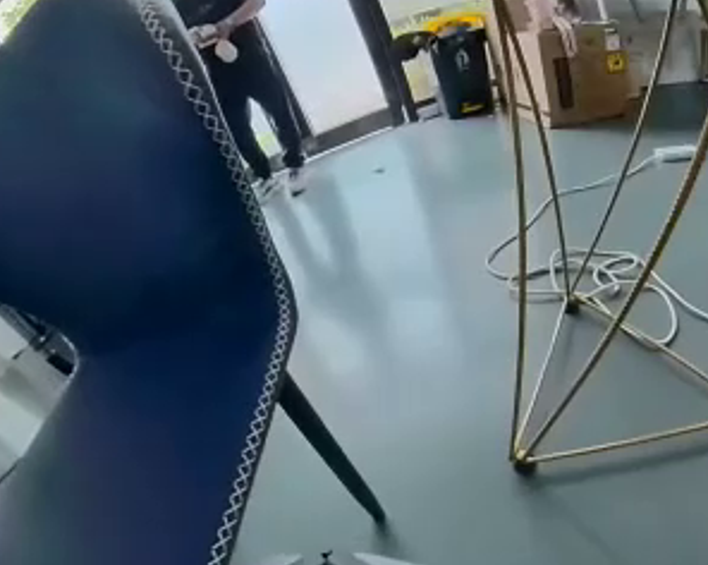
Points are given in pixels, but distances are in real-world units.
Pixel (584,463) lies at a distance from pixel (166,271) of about 0.659 m.
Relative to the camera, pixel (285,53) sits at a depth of 2.364 m.
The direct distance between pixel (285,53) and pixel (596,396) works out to 2.669 m.
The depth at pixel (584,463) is 0.485 m.
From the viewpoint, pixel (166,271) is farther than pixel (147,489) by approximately 0.122 m.
